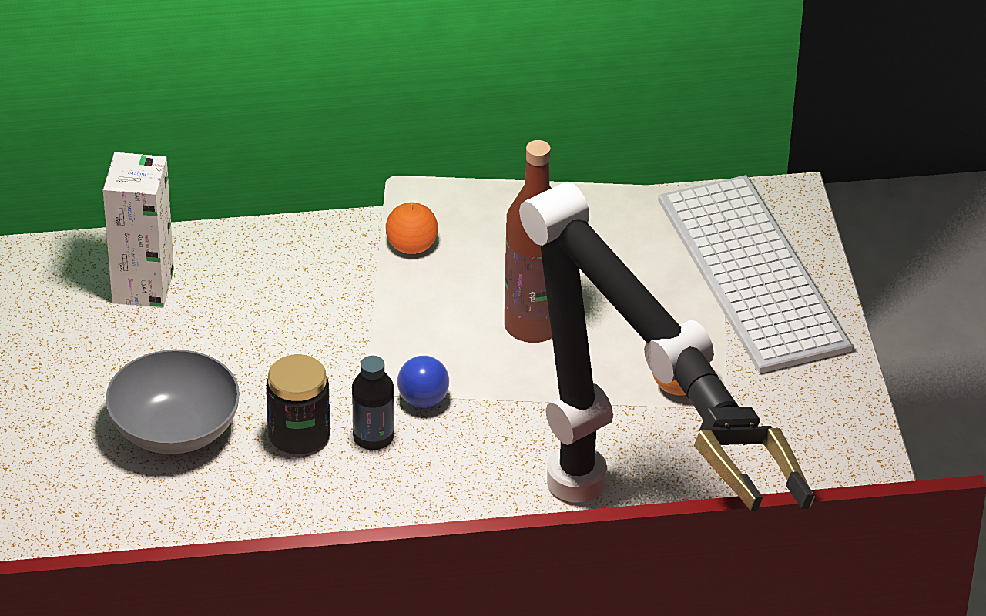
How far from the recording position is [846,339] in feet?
14.786

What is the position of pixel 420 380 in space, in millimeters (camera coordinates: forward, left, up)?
(4378, 92, -92)

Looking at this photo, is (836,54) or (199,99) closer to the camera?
(199,99)

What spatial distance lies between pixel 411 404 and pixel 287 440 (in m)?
0.173

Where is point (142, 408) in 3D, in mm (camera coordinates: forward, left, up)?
(4405, 446, -128)

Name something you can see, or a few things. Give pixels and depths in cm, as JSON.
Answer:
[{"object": "ball", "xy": [423, 381], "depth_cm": 437.8}, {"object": "keyboard", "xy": [754, 274], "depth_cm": 459.2}]

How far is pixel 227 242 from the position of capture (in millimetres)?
4651

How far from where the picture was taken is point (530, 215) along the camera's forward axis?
4077 millimetres

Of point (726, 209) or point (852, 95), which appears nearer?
point (726, 209)

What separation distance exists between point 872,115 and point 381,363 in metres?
1.650

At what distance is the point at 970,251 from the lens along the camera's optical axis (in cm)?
568.8

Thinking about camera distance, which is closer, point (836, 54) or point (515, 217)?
point (515, 217)

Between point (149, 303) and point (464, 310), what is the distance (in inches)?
16.33

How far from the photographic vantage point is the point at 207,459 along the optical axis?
4352 millimetres

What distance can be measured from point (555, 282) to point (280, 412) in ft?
1.377

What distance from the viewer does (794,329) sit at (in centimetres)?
451.6

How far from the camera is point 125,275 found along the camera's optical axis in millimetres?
4522

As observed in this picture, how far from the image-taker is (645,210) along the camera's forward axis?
15.448 ft
